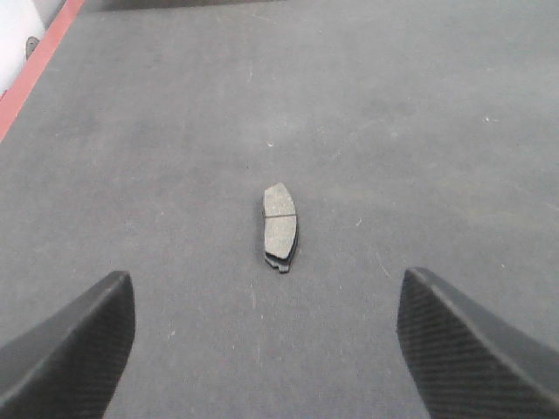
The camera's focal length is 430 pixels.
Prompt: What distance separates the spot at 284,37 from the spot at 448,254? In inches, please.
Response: about 19.0 in

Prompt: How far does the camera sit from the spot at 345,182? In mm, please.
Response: about 490 mm

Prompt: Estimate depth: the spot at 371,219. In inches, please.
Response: about 17.7 in

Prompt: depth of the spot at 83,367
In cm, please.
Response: about 8.9 cm

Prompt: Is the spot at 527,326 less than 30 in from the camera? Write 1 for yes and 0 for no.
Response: 1

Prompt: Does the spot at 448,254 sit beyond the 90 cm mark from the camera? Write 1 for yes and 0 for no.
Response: 0

